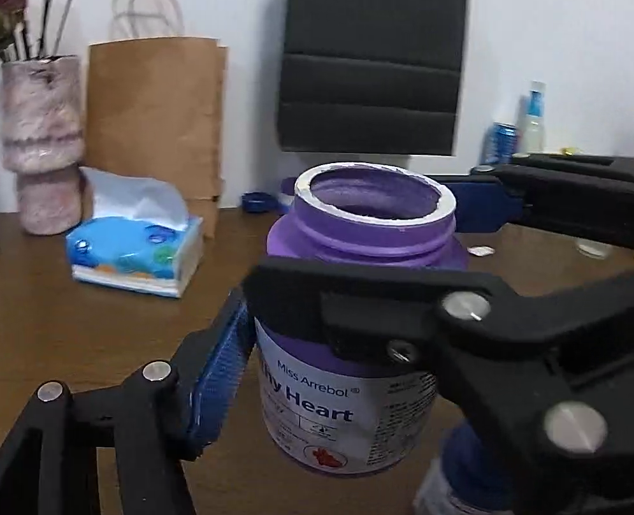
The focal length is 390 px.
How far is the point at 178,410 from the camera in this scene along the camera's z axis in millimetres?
73

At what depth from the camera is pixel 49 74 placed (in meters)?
0.359

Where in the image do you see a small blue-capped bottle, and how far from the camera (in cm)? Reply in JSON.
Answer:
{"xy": [461, 500], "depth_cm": 15.3}

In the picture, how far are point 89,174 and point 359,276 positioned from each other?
1.313ft

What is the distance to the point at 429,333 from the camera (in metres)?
0.063

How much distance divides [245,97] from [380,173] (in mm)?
504

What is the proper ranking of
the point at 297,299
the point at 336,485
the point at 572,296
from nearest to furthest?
the point at 572,296 < the point at 297,299 < the point at 336,485

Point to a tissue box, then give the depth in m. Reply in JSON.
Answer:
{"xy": [136, 254], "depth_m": 0.360}

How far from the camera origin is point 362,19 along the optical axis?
42.2 cm

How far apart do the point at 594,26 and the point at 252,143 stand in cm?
81.4

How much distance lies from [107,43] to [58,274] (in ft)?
1.015

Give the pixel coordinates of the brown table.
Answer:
[9, 347]

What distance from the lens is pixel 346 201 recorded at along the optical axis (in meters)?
0.107

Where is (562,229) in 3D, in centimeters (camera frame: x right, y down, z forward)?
(7.8, -0.7, 10.8)

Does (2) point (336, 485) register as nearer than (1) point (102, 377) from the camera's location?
Yes

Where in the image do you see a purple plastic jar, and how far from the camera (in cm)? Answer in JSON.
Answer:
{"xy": [353, 398], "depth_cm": 9.2}

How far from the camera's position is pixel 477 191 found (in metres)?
0.113

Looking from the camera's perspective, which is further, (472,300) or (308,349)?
(308,349)

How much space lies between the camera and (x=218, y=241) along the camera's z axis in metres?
0.512

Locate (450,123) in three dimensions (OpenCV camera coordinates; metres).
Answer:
(0.186, -0.185, 0.503)

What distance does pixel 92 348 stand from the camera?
30.2cm
